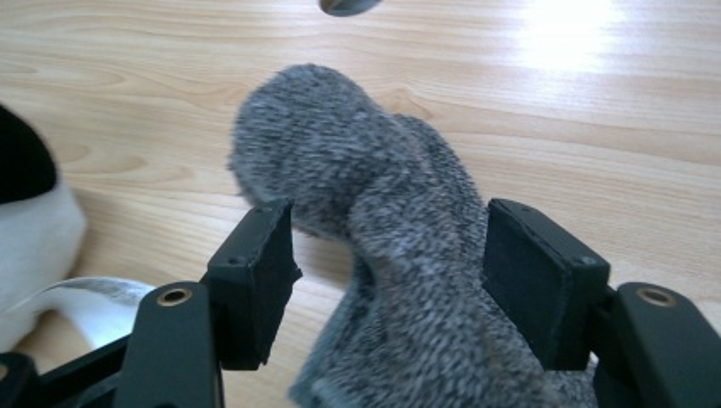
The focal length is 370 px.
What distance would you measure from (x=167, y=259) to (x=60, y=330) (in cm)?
6.2

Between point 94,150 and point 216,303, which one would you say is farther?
point 94,150

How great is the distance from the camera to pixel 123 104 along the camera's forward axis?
25.9cm

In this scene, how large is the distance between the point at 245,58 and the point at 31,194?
0.484 feet

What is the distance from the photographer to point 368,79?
0.220 meters

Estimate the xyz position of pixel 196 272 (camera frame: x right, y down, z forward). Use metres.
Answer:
(-0.081, 0.034, 0.183)

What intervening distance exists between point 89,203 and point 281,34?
164 mm

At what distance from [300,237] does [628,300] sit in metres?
0.138

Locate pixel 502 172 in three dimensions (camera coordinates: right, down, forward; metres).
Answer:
(0.067, -0.015, 0.174)

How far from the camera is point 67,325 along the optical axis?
0.184 metres

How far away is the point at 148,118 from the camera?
0.246 meters

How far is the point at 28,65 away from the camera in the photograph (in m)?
0.311

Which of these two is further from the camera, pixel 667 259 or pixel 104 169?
pixel 104 169

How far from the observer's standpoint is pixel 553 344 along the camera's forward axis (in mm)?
74

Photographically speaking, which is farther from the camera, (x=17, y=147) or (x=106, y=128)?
(x=106, y=128)

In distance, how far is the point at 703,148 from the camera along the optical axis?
159 millimetres

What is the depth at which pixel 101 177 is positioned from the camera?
9.01 inches
